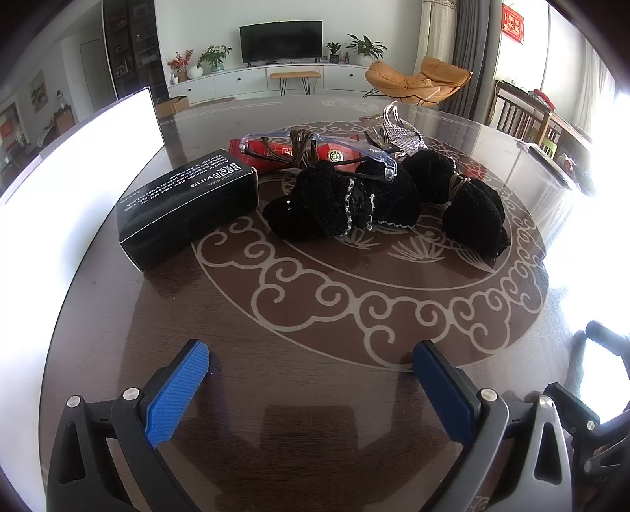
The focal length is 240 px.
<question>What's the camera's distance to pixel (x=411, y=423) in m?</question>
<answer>0.09</answer>
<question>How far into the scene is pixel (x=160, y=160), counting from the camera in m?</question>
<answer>0.25</answer>
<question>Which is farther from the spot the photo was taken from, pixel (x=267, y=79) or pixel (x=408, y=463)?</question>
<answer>pixel (x=267, y=79)</answer>
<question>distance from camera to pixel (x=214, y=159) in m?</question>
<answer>0.17</answer>
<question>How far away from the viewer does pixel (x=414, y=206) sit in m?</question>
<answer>0.13</answer>
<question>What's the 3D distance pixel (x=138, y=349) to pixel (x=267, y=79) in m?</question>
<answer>2.90</answer>
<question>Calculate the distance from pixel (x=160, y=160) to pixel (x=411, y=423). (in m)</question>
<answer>0.37</answer>
